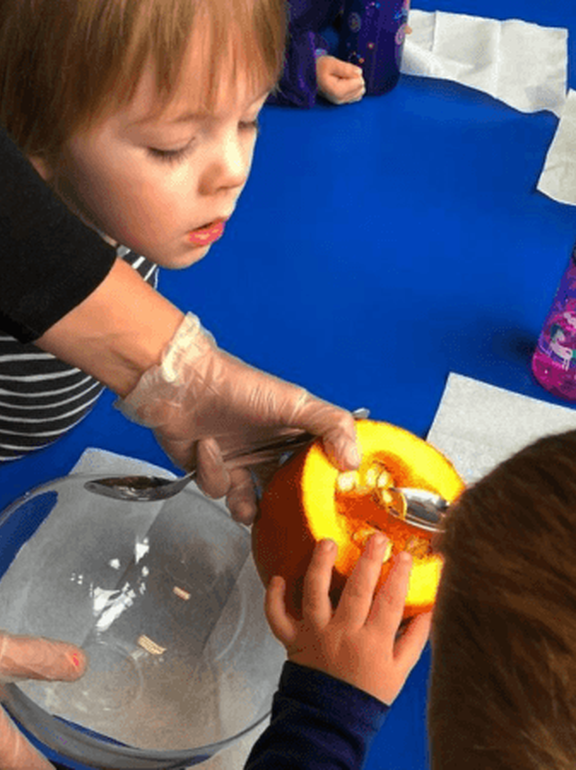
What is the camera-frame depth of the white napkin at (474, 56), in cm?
124.3
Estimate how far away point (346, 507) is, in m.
0.660
